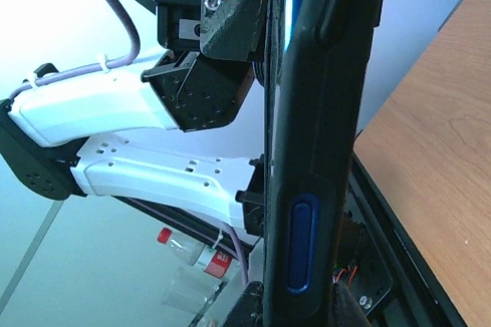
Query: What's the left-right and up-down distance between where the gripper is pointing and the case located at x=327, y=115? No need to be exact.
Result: 0 in to the right, 2 in up
